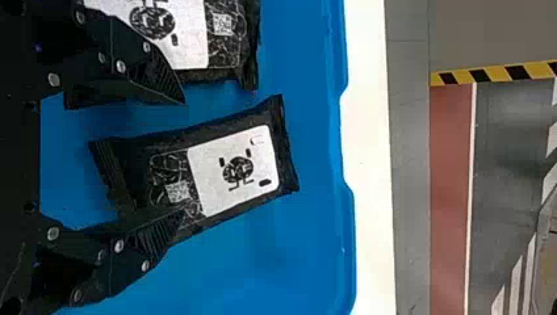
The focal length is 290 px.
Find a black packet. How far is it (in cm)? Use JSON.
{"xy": [212, 168], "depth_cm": 20.9}
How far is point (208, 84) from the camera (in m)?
0.223
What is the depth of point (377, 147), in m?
0.384
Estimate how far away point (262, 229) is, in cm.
28.2
